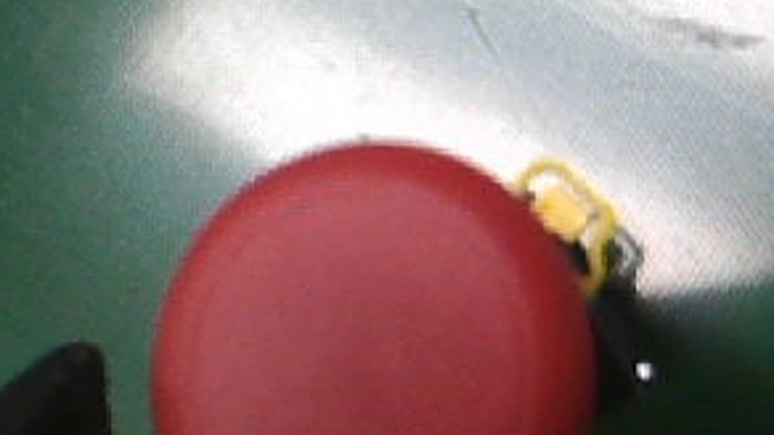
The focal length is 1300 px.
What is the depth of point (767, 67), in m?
0.183
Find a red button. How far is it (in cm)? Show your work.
Pixel: (372, 375)
Edges: (155, 383), (592, 383)
Size in the image = 592 - 155 = 437 px
Real size ≈ 3.4 cm
Distance from the camera = focal length · real size / size in the image = 1300 · 3.4 / 437 = 10.1 cm
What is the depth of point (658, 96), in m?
0.185
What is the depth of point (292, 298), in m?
0.102
